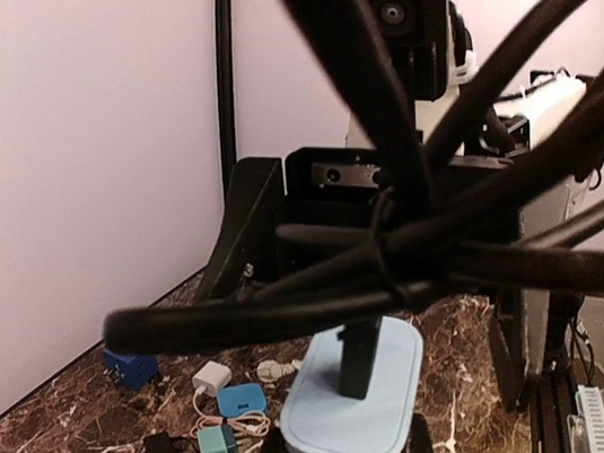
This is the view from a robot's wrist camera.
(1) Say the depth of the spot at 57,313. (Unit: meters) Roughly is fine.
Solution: 0.56 m
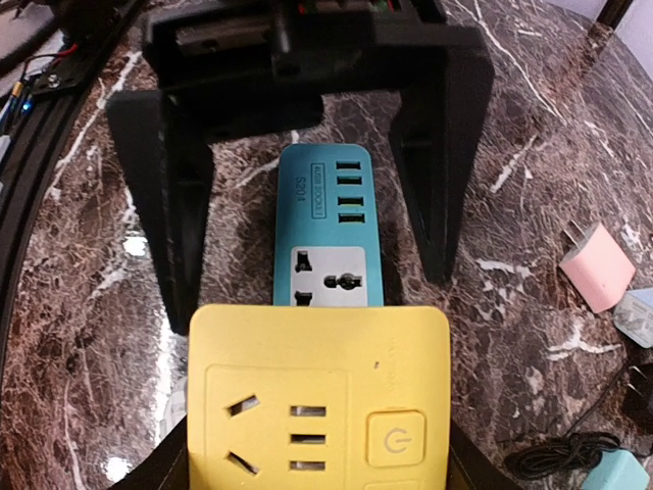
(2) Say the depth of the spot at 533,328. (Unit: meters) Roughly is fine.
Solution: 0.18 m
